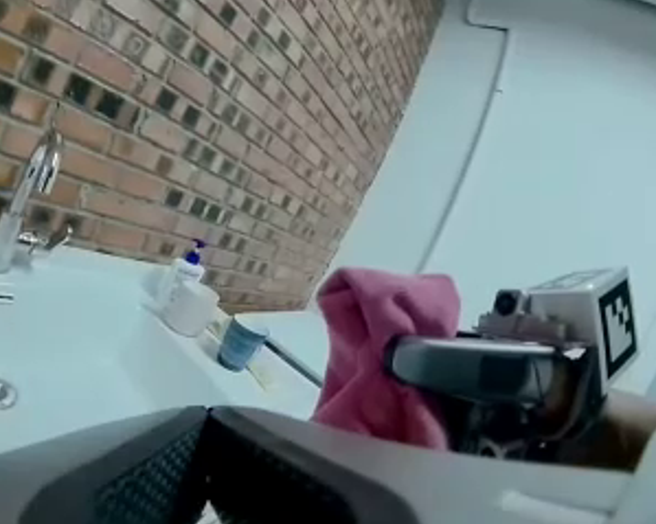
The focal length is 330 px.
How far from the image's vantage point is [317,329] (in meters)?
1.345

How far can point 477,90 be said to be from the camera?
4.700ft

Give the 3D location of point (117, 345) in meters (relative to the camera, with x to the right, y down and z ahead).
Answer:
(-0.396, 0.176, 0.551)

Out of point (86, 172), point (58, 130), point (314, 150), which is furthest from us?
point (314, 150)

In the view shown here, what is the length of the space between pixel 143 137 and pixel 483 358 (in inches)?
25.14

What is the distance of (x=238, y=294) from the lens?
1102 mm

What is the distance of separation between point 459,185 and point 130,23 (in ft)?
4.376

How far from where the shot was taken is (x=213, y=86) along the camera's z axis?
0.637m

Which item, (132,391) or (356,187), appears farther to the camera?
(356,187)

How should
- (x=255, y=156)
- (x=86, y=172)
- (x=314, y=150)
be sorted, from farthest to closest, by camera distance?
(x=314, y=150)
(x=255, y=156)
(x=86, y=172)

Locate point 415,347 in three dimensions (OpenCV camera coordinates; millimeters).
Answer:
(48, 45, 186)

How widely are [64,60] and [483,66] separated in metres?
1.651

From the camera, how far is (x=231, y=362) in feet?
1.957

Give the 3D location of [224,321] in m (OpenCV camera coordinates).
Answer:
(-0.206, 0.127, 0.665)

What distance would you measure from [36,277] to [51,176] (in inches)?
10.01

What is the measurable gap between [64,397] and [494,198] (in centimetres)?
152.7

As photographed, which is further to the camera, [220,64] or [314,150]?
[314,150]

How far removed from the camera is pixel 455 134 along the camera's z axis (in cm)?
145.6

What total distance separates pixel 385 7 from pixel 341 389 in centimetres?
131.5

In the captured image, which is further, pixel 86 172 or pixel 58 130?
pixel 86 172

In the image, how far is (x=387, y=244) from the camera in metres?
1.523

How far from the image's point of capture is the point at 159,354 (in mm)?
561

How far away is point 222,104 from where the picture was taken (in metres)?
0.679
